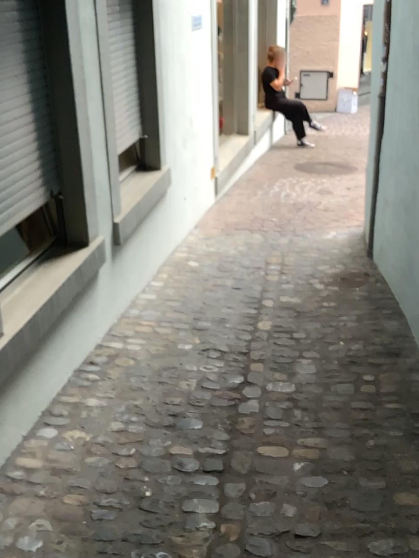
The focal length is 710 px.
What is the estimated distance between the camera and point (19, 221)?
129 inches

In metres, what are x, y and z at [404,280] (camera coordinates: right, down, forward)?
(1.09, 0.01, 3.94)

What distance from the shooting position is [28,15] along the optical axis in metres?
2.89

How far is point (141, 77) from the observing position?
173 inches

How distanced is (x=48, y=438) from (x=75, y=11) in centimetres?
186

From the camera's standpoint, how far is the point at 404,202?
155 inches

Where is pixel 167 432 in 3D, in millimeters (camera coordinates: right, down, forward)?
(-170, 617, 2877)

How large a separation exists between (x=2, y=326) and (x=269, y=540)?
118 cm

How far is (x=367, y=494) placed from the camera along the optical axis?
246cm

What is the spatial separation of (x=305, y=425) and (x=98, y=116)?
172 cm

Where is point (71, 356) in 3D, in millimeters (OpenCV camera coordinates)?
(-642, 362, 3332)

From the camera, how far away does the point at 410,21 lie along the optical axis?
11.9 ft

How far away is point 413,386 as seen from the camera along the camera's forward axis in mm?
3173

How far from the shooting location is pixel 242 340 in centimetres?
370

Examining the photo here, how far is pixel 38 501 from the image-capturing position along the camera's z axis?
2.45 meters

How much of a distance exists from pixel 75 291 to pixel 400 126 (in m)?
2.06

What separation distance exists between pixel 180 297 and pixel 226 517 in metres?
2.02

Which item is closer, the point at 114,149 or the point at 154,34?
the point at 114,149

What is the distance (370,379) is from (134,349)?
117cm
